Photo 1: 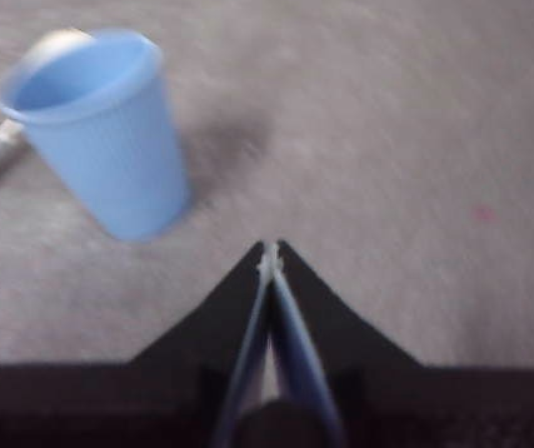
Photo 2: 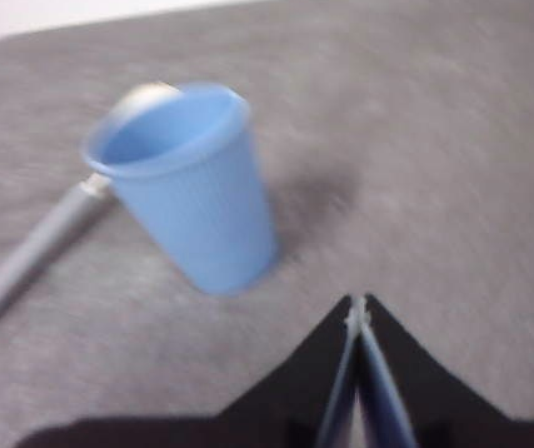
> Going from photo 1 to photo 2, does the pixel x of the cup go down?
No.
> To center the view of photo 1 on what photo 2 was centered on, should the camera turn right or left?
Left.
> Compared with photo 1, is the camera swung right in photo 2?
No.
